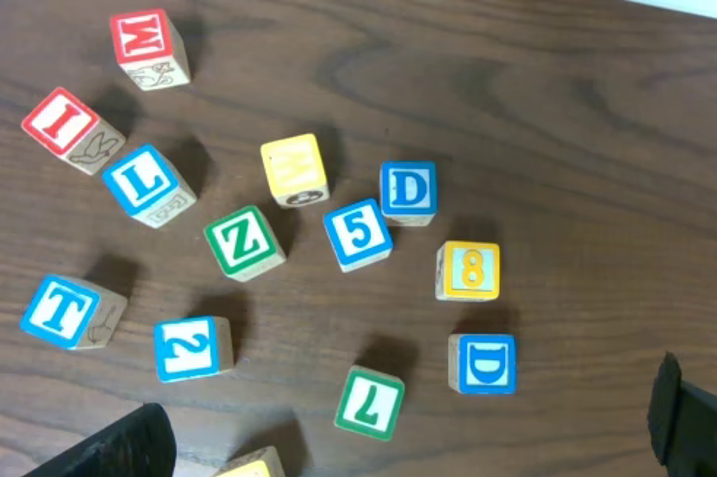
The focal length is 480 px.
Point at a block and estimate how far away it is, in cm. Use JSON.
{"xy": [63, 124], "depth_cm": 24.9}
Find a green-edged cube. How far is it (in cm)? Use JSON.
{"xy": [374, 391], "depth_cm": 24.5}
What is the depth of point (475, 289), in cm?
25.9
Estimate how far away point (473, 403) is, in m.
0.28
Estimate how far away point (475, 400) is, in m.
0.28
